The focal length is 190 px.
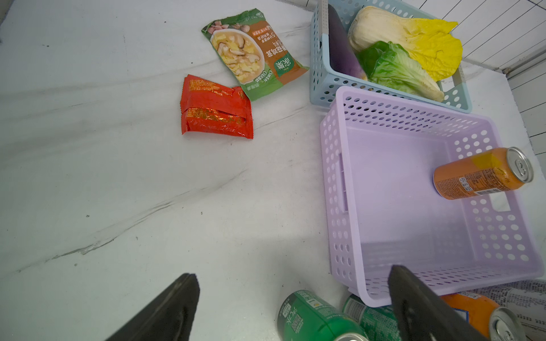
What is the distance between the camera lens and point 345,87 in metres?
0.266

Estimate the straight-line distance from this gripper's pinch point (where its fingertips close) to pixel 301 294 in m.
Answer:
0.180

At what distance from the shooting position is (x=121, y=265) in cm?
21.1

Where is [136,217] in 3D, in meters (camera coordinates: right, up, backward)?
(-0.170, -0.051, -0.225)

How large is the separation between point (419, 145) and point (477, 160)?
0.318 ft

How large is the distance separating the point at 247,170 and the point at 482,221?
41.9 cm

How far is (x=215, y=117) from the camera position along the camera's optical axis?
263 mm

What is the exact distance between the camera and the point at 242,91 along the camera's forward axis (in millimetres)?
298

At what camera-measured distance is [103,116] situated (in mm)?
242

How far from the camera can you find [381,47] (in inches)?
13.30

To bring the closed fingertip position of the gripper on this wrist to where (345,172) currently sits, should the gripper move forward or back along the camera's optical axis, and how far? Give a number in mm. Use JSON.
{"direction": "forward", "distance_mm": 135}

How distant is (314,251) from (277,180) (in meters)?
0.111

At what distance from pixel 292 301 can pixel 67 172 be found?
29.6 cm

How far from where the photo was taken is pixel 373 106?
0.300 metres

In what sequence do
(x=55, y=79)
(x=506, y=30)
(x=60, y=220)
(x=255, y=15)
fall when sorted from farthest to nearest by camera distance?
1. (x=506, y=30)
2. (x=255, y=15)
3. (x=55, y=79)
4. (x=60, y=220)

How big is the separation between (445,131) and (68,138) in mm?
597

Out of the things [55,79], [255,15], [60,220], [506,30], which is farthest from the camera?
[506,30]

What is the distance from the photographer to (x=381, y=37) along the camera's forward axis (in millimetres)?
346

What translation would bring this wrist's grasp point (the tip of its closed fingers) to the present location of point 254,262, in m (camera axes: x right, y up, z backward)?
(-0.034, -0.063, -0.156)

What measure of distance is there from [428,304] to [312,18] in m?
0.457

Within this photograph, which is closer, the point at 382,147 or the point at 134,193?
the point at 134,193

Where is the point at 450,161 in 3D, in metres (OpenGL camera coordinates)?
(0.356, 0.019, -0.401)

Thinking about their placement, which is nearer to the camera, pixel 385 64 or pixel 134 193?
pixel 134 193

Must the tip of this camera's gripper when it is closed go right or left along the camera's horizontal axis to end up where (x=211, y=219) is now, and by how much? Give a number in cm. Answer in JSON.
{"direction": "left", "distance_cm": 8.9}

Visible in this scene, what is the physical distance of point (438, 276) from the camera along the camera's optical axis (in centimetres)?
29.0

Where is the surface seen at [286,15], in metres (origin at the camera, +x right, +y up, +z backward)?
(0.013, 0.293, -0.385)

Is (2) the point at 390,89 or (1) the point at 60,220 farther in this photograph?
(2) the point at 390,89
